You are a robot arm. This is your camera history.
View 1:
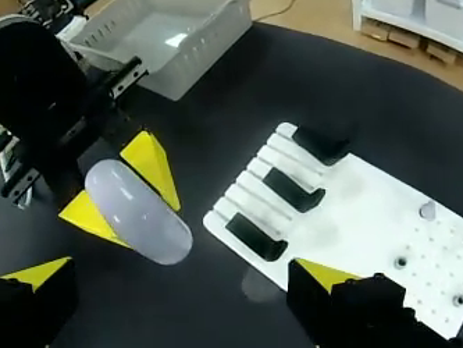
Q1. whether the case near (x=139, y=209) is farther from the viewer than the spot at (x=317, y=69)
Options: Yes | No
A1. No

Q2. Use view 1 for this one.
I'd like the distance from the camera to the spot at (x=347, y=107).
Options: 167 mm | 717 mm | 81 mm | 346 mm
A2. 346 mm

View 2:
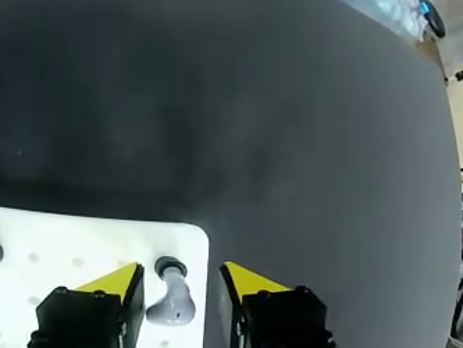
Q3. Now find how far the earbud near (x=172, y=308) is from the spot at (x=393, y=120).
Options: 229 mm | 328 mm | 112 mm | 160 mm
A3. 229 mm

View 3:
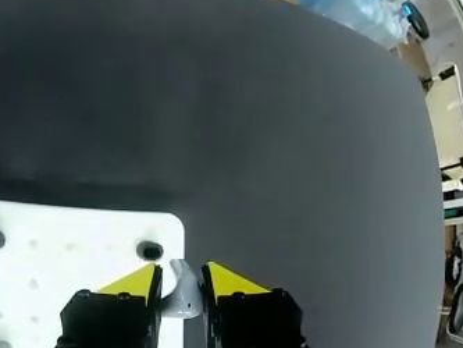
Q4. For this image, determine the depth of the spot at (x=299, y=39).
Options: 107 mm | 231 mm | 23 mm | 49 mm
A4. 231 mm

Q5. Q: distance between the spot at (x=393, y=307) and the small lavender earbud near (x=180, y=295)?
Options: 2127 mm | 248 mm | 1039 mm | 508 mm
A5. 248 mm

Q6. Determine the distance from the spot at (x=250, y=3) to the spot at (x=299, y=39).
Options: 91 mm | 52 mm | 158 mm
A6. 52 mm

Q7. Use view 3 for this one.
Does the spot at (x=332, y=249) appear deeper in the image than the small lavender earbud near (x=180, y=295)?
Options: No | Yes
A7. Yes

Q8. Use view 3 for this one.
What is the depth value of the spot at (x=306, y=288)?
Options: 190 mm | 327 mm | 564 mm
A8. 190 mm

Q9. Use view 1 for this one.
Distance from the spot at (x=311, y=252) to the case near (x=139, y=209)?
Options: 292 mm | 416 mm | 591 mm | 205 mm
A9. 205 mm

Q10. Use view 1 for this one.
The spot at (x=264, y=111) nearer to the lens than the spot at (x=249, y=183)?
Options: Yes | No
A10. No

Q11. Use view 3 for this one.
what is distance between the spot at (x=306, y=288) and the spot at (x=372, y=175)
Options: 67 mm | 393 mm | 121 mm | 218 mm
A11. 121 mm

